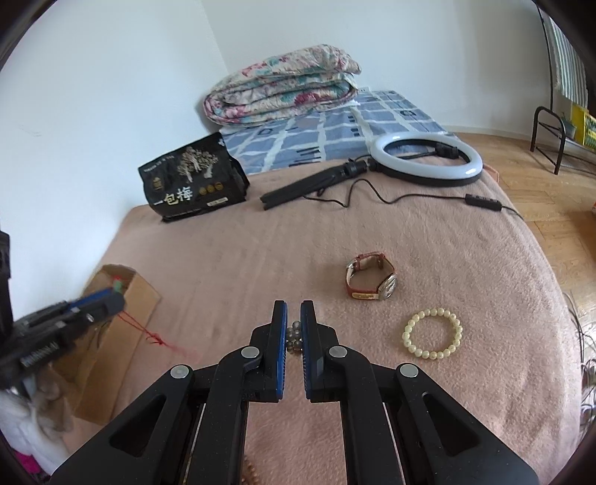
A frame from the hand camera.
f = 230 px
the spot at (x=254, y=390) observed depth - 6 cm.
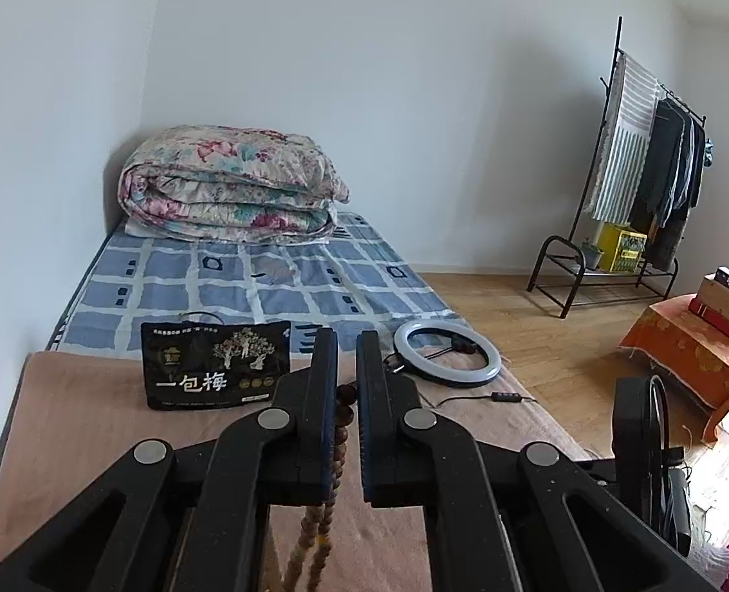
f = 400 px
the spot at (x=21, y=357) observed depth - 48 cm.
